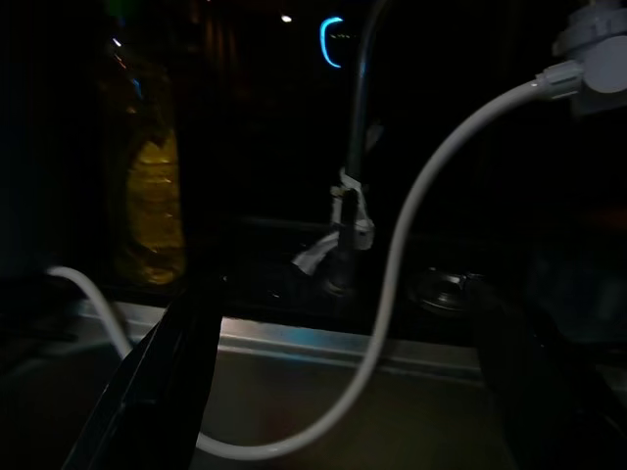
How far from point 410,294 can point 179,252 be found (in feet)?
0.748

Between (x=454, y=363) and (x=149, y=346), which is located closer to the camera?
(x=149, y=346)

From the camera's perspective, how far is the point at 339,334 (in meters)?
0.350

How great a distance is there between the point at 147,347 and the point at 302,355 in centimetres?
28.9

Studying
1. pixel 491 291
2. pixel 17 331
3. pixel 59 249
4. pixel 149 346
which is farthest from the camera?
pixel 59 249

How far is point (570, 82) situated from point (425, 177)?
0.095 meters

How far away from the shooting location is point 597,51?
0.671 ft

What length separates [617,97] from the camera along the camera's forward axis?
0.210m

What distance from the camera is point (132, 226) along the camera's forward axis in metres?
0.395

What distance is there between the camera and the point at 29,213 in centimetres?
35.8

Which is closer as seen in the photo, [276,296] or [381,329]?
[381,329]

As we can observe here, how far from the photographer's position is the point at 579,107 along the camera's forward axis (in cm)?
22.0

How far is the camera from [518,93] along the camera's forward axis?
0.223m

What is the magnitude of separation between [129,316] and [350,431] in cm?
22.2

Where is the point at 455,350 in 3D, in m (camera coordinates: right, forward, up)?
(0.121, 0.337, -0.106)

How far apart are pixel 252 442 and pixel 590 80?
365 millimetres

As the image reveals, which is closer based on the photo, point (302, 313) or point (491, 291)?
point (491, 291)

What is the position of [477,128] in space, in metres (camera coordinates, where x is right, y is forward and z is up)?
(0.099, 0.239, 0.059)

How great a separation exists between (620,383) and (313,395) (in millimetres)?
245

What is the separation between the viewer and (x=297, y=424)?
34.6 cm

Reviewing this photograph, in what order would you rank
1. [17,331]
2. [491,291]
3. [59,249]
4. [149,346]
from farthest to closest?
[59,249] > [17,331] > [491,291] > [149,346]

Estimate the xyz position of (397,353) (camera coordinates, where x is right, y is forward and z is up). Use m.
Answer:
(0.072, 0.338, -0.109)

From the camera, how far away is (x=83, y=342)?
335mm
